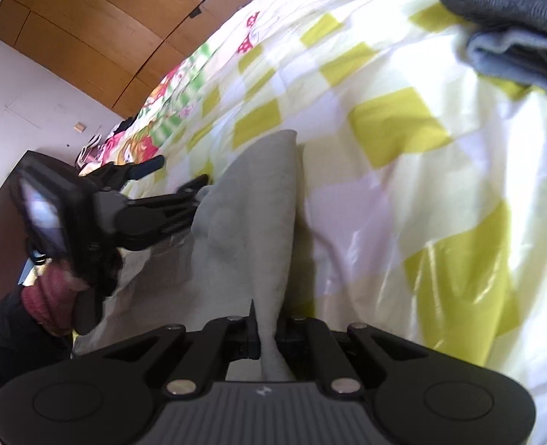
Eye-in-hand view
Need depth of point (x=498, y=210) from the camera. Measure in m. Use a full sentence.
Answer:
Point (x=498, y=210) is at a depth of 0.086 m.
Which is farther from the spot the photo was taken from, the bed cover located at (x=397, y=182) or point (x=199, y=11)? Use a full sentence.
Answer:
Of the bed cover located at (x=397, y=182) and point (x=199, y=11), the one with the larger depth is point (x=199, y=11).
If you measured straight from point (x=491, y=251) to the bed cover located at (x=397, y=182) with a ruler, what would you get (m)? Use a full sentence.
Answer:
The actual distance between point (x=491, y=251) and the bed cover located at (x=397, y=182) is close to 0.058 m.
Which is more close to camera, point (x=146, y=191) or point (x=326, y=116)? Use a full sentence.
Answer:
In this photo, of point (x=146, y=191) and point (x=326, y=116), the one closer to the camera is point (x=326, y=116).
